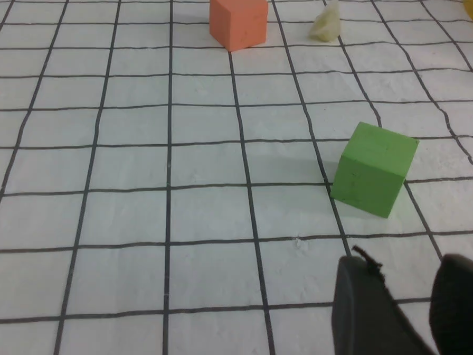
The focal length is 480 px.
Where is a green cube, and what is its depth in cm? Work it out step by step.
Position in the image: (374, 169)
Opposite edges: (358, 208), (387, 129)
Span in the image = sqrt((387 - 358)**2 + (208 - 129)**2) = 84 px
True span ~ 5.2 cm
Distance from the camera = focal length * true span / span in the image = 480 * 5.2 / 84 = 29.7 cm
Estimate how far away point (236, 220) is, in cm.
29.7
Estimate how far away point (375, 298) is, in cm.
9.6
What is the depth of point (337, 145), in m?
0.351
